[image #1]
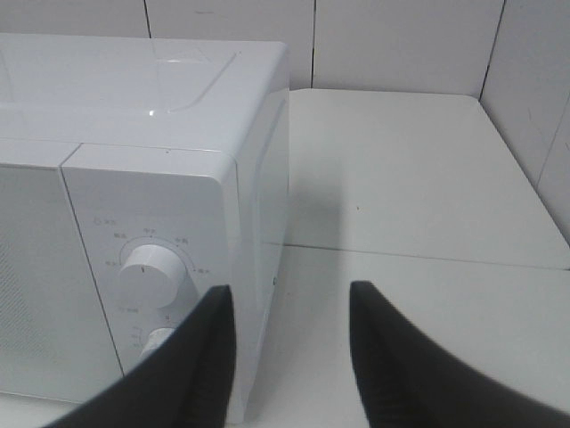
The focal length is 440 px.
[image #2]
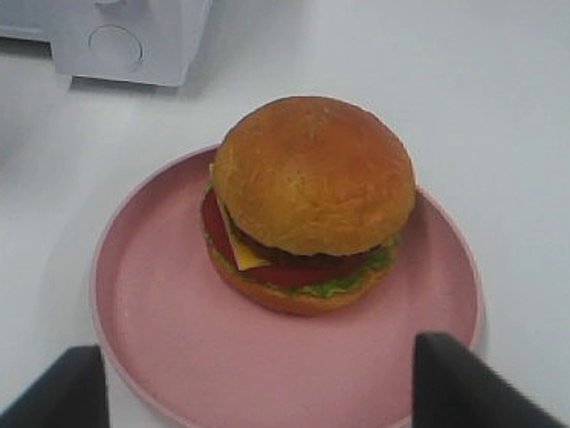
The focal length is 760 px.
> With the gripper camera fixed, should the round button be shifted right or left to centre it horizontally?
right
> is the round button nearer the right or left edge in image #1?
left
